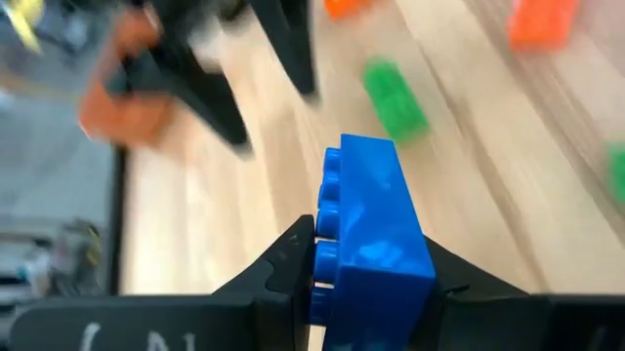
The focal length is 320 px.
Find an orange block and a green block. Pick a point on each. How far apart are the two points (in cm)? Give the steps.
Orange block: at (541, 22), depth ~ 20.5 cm
Green block: at (400, 113), depth ~ 23.2 cm
Offset across the image ~ 10.1 cm
Depth offset = 23.2 - 20.5 = 2.7 cm
Total distance = sqrt(offset across the image**2 + depth offset**2) = sqrt(10.1**2 + 2.7**2) = 10.5 cm
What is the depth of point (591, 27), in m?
0.205
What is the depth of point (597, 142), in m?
0.187
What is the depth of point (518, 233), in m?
0.198
